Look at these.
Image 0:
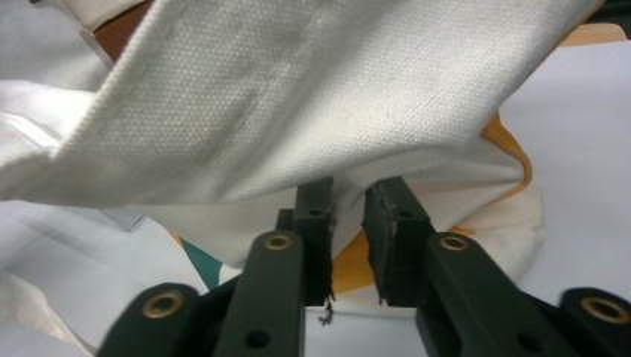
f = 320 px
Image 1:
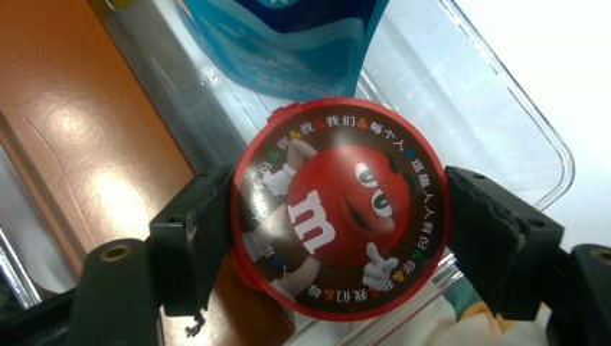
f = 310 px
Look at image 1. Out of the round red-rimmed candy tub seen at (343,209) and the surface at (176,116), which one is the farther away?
the surface at (176,116)
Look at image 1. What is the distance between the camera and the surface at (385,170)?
3.3 inches
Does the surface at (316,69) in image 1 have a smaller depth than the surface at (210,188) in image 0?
no
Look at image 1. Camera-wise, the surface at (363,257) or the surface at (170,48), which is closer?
the surface at (363,257)
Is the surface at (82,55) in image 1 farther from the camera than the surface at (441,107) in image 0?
yes
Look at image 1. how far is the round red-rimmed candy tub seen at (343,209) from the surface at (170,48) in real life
5.9 inches
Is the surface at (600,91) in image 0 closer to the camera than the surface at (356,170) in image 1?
no
